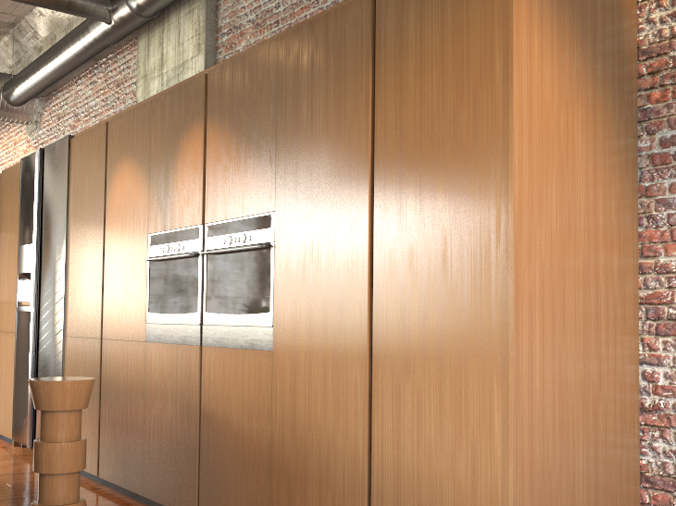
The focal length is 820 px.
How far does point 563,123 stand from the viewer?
3473 millimetres

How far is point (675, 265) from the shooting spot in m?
3.66

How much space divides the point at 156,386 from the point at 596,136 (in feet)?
11.9

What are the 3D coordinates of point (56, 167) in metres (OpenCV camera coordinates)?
(-2.66, -0.80, 7.89)

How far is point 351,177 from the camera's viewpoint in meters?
4.14

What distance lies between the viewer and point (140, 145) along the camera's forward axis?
6.32 metres

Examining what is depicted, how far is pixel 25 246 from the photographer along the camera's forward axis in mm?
8427

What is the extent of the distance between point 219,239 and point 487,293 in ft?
7.65

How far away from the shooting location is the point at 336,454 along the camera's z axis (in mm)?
4106

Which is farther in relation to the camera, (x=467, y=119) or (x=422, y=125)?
(x=422, y=125)

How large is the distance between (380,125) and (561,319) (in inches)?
50.9

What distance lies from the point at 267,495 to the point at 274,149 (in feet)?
6.46

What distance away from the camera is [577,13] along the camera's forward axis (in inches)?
140

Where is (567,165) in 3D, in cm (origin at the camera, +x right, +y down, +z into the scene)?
(98, -37, 347)

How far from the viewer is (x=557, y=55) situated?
3.47 metres

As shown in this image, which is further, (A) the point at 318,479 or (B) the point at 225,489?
(B) the point at 225,489

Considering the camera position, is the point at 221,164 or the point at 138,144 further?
the point at 138,144

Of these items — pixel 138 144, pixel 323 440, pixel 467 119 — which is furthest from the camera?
pixel 138 144

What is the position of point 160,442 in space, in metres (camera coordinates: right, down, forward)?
(-1.24, 1.33, 5.76)

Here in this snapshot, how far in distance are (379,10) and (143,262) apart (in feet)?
9.77

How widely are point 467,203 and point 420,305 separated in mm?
517

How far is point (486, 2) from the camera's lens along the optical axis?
136 inches

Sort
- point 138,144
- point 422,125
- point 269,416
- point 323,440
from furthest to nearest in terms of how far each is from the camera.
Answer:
point 138,144 → point 269,416 → point 323,440 → point 422,125
